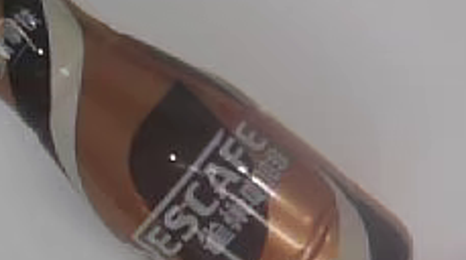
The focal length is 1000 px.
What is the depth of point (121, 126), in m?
0.274
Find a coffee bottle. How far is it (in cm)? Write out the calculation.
Pixel: (192, 175)
Endpoints: (89, 202), (194, 70)
Span in pixels = sqrt((194 - 89)**2 + (202 - 70)**2) = 169 px
Physical span ~ 4.8 cm
Distance from the camera = focal length * physical span / span in pixels = 1000 * 4.8 / 169 = 28.4 cm
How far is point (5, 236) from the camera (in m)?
0.321
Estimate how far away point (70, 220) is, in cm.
32.4
